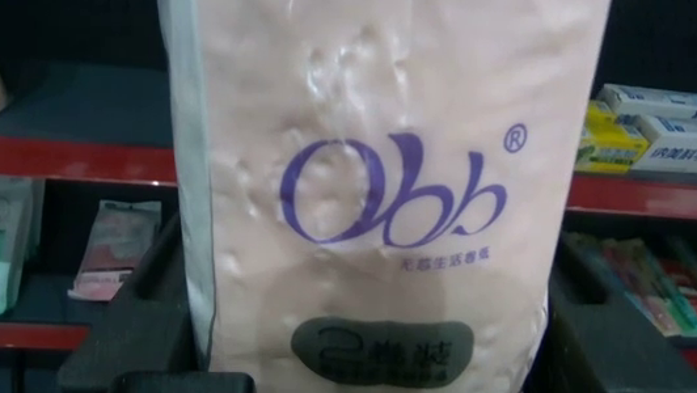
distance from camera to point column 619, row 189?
Its depth is about 0.520 m.
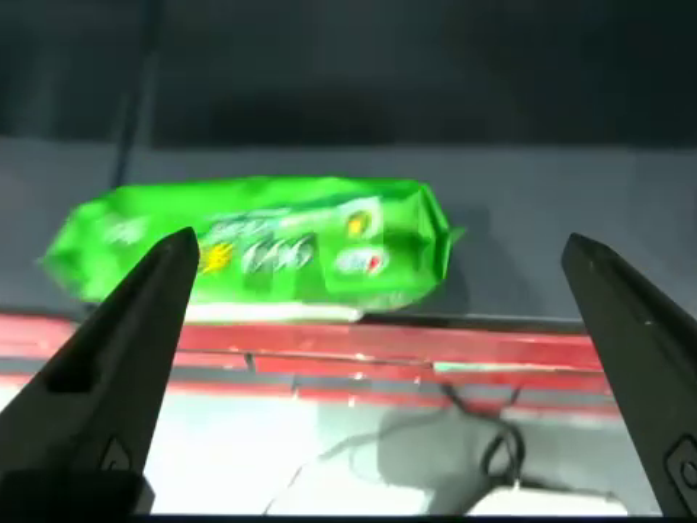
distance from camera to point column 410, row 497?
Its depth is about 1.168 m.
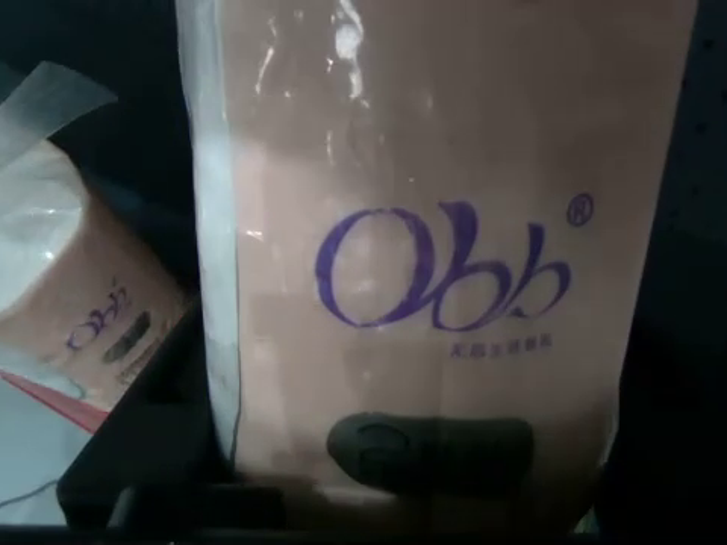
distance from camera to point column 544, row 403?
Its depth is about 0.071 m.
